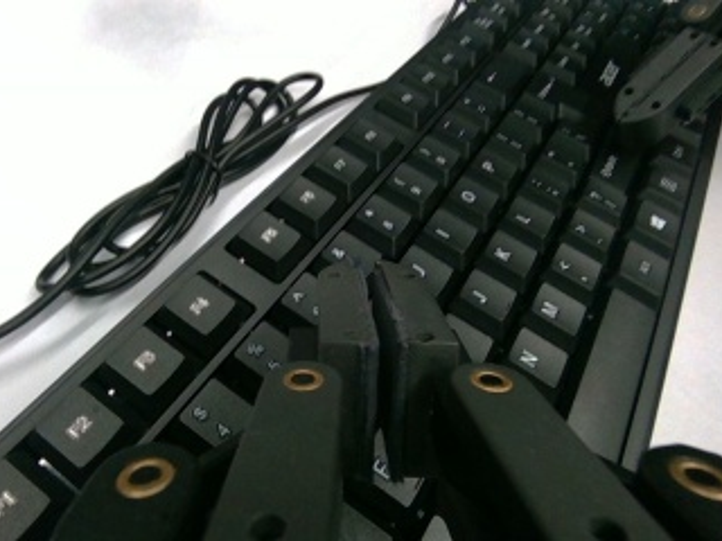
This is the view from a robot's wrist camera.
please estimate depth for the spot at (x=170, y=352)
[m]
0.112 metres
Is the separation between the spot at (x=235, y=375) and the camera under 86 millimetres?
no
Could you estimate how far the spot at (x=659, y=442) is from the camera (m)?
0.149 metres
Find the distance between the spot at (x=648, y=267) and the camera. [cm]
16.3 centimetres
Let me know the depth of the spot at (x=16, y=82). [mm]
184 millimetres
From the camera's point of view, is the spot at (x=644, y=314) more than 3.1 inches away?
yes
